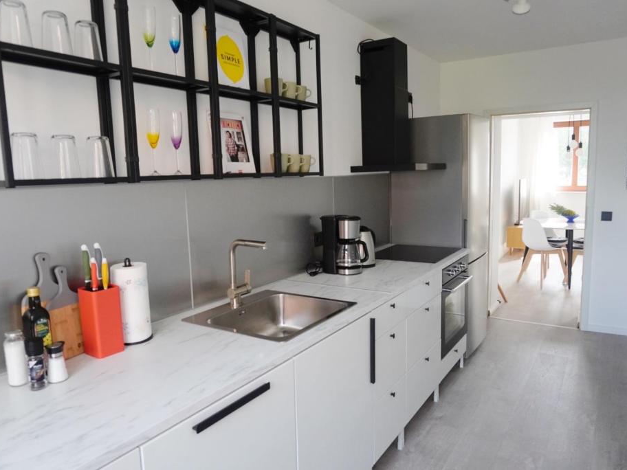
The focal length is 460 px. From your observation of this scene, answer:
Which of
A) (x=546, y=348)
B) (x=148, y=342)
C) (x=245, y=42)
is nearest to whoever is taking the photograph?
(x=148, y=342)

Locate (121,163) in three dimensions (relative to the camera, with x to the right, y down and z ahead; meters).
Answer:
(-0.72, -0.27, 1.73)

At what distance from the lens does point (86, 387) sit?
51.4 inches

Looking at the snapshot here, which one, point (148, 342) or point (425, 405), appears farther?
point (425, 405)

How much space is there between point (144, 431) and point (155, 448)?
7cm

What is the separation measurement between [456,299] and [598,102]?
226 cm

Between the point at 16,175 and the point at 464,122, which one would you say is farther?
the point at 464,122

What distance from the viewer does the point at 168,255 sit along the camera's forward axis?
1918 mm

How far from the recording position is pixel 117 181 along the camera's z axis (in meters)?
1.59

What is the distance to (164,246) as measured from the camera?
1.90m

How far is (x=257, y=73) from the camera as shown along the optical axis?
2.34 metres

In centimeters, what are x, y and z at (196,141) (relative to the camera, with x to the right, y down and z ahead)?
(-49, -40, 197)

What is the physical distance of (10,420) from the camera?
115cm

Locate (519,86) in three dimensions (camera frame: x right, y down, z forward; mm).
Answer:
(1919, -1387, 4269)

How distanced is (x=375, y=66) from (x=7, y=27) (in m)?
2.33

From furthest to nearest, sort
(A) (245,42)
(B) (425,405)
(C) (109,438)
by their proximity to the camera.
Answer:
(B) (425,405), (A) (245,42), (C) (109,438)

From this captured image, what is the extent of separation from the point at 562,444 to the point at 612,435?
0.32 m

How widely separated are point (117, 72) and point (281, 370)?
115 cm

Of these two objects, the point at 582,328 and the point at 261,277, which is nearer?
the point at 261,277

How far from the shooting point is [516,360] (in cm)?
359

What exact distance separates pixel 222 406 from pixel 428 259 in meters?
2.03

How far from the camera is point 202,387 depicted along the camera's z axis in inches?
50.8

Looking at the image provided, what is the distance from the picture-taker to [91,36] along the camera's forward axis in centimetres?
151
